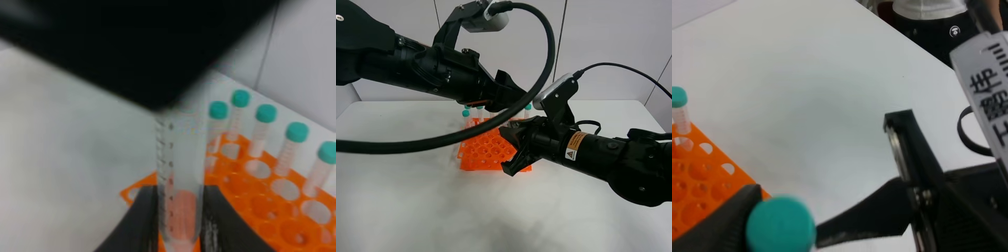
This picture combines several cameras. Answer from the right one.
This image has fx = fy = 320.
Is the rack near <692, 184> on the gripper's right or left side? left
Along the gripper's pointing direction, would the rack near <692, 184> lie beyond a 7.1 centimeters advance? yes
